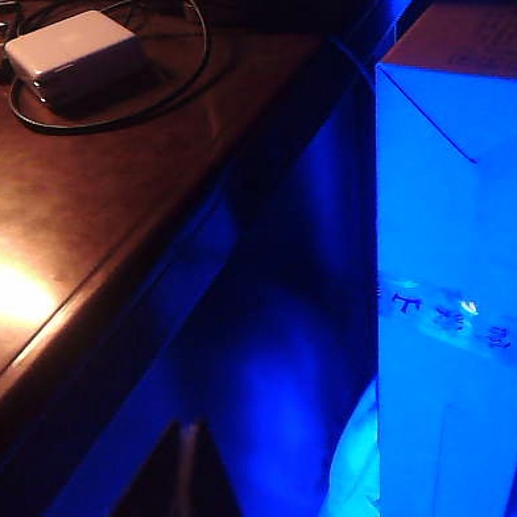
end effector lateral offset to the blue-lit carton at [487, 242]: right: 15.1 centimetres
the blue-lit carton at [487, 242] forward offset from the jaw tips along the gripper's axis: 23.6 centimetres
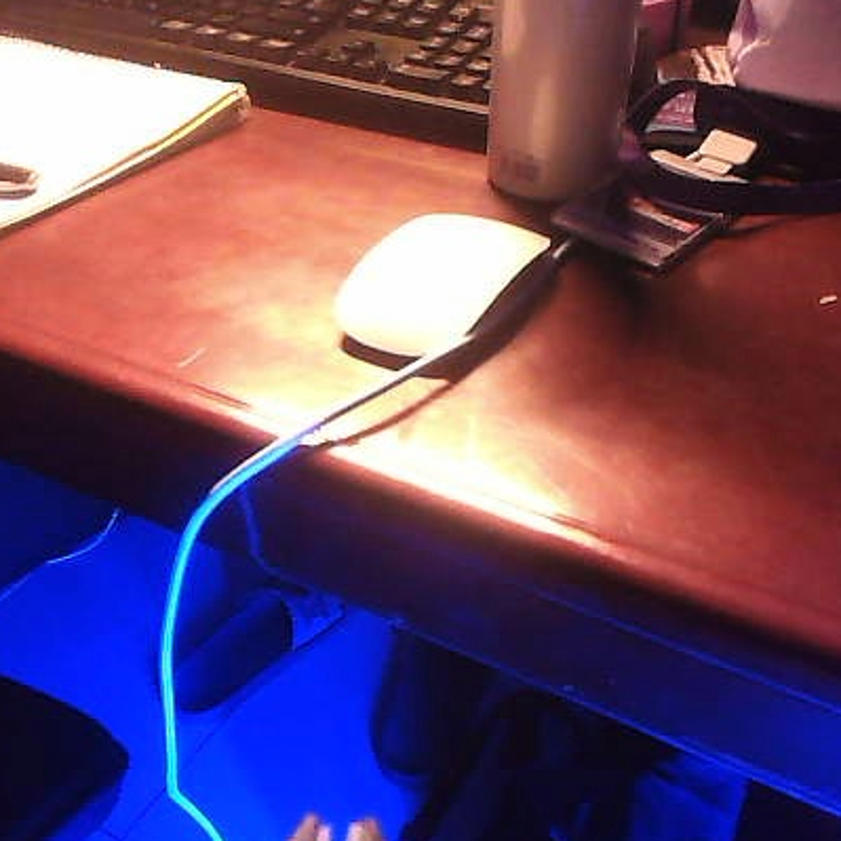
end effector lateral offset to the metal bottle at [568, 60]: right: 6.5 centimetres
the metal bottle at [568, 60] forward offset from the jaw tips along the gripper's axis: 39.0 centimetres
